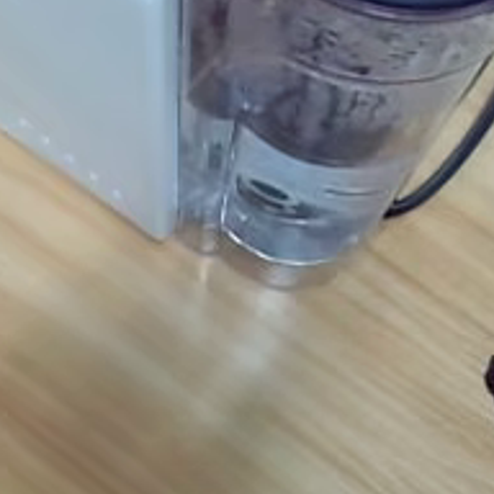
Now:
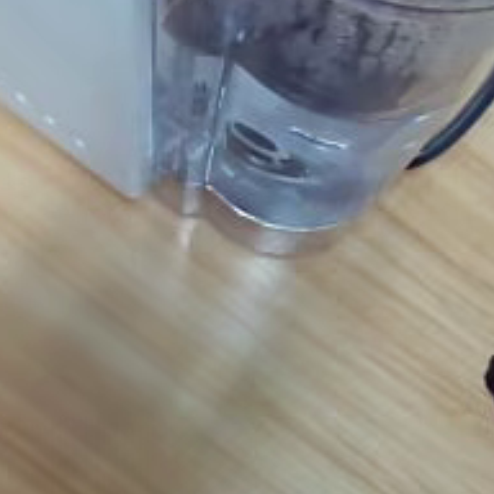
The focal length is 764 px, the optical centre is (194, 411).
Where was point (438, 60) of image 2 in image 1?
[391, 119]
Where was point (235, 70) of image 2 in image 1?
[242, 131]
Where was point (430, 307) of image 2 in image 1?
[416, 333]
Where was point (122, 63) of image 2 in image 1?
[155, 126]
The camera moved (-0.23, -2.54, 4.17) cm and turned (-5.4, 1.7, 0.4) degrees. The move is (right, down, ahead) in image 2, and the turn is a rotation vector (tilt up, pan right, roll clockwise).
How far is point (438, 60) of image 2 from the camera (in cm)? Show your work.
Match in image 1: (391, 119)
Lens distortion: small
Without the rotation = (391, 119) rotated by (5.4, -1.7, -0.4) degrees = (372, 34)
Disparity in x = 372 - 438 = -66 px
Pixels from centre = 372 - 194 = 178 px
Depth = (focal length · move right - pixels from centre · move ahead) / disparity = (764 · (-0.23) - 178 · 4.17) / (-66) = (-175.72 - 742.26) / (-66) = -917.98 / (-66) = 13.9 cm
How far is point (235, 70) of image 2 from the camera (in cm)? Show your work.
Match in image 1: (242, 131)
Lens distortion: small
Without the rotation = (242, 131) rotated by (5.4, -1.7, -0.4) degrees = (218, 46)
Disparity in y = 46 - 70 = -24 px
Pixels from centre = 46 - 411 = -365 px
Depth = (focal length · move down - pixels from centre · move ahead) / disparity = (764 · (-2.54) - (-365) · 4.17) / (-24) = (-1940.56 - (-1522.05)) / (-24) = -418.51 / (-24) = 17.4 cm
